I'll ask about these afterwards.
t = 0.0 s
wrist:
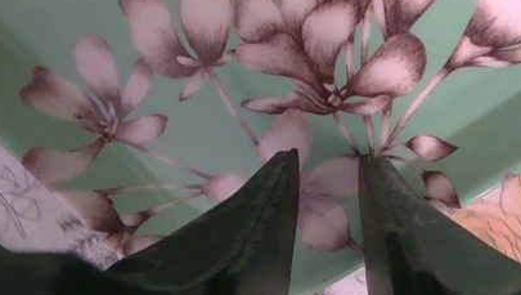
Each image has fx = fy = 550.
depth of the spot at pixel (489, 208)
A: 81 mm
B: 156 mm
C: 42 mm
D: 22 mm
B
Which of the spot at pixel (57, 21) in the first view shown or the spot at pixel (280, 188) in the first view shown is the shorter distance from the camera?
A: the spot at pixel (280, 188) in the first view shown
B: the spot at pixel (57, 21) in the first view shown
A
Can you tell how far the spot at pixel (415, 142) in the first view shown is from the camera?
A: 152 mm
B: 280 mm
A
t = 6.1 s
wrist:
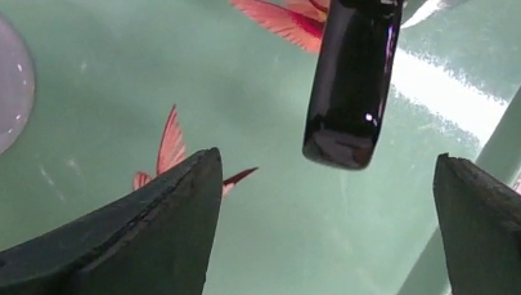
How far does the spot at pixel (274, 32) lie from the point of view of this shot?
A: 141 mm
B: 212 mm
B
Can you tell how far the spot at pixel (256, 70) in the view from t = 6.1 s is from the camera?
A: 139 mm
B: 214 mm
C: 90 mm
B
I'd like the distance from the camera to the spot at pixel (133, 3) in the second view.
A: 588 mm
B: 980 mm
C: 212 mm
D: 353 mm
C
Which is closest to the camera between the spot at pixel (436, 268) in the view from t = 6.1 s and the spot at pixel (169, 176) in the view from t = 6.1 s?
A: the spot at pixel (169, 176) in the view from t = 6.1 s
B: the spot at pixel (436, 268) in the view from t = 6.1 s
A
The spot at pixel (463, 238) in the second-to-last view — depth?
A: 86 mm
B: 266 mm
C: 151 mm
A
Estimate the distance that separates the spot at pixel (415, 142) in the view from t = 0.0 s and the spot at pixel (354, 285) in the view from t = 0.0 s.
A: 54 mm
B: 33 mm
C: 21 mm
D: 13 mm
A
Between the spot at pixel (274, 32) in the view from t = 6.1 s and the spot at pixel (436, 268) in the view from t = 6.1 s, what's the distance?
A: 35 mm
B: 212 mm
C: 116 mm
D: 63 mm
C
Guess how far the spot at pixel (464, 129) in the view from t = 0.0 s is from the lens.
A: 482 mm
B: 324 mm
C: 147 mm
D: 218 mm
C
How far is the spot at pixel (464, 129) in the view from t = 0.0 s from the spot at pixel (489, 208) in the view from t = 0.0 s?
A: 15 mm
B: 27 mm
B
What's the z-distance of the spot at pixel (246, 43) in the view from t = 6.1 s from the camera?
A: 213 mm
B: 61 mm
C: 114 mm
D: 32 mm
A
